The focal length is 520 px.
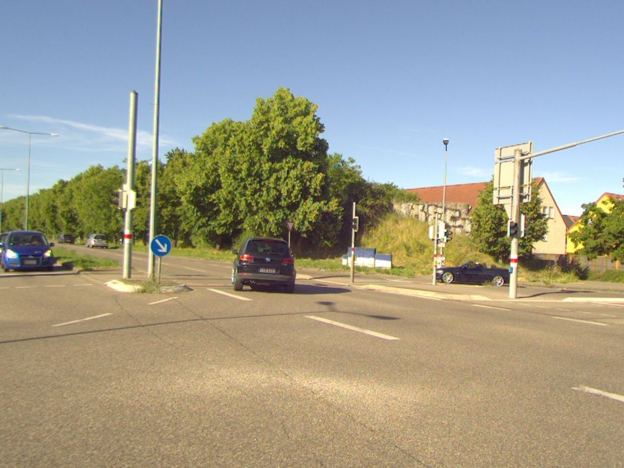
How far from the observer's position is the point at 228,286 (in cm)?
1672

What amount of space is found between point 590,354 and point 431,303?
23.9 feet

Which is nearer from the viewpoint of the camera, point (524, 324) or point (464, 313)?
point (524, 324)

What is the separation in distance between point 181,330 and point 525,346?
573cm

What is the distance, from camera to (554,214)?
63663 mm

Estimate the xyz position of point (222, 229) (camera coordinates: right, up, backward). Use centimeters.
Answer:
(-807, 40, -4837)

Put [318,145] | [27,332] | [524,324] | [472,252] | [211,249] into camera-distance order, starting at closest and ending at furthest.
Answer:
[27,332] → [524,324] → [472,252] → [318,145] → [211,249]

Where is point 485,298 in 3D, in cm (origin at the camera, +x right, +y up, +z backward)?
(603, -215, -1776)

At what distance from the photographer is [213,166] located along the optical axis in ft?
154

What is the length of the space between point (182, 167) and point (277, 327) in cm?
4335

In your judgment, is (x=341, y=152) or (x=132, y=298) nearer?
(x=132, y=298)

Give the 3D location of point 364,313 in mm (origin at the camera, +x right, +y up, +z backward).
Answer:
(1216, -1736, -11869)

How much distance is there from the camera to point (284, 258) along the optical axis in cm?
1545

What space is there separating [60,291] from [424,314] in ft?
30.0

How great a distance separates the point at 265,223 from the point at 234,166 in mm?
4491

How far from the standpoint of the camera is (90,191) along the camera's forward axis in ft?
233

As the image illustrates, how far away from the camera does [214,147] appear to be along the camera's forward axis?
47.1 metres

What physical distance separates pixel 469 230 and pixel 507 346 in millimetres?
30220

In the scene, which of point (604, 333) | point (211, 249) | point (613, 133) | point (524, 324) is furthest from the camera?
point (211, 249)

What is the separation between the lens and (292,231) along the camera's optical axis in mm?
44057

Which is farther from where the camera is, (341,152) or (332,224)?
(341,152)

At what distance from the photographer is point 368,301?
14606 millimetres

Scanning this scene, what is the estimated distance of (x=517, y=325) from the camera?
36.6ft
